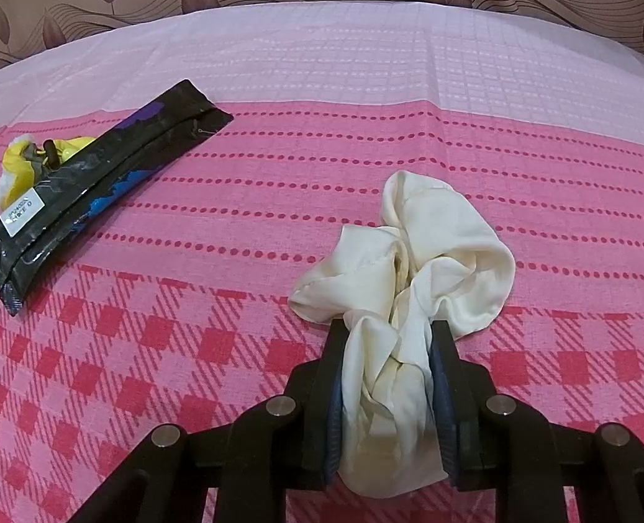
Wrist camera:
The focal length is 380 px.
Q: Estimate the distance from the camera to the spot at pixel 379,152. Report lengths in m.
A: ~0.186 m.
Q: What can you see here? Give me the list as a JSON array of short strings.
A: ["cream cloth", "black gripper jaws", "black packet", "yellow item", "pink and white patterned fabric", "brown patterned surface"]
Q: I'd like the distance from the camera to the spot at pixel 521,396. Report lengths in m.
A: ~0.109 m.
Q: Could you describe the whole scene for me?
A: A black two-jawed gripper is around a crumpled cream cloth on pink fabric with checks and dotted lines. A shiny black packet lies on the left, with something yellow partly showing behind it. A white band of fabric and a brown patterned surface are at the far side.
Q: Give me the range from the camera to the pink checked tablecloth seen at 639,374. Report lengths in m.
A: ~0.104 m.
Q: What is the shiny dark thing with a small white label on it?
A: It is a black plastic-looking packet with some blue and purple markings.
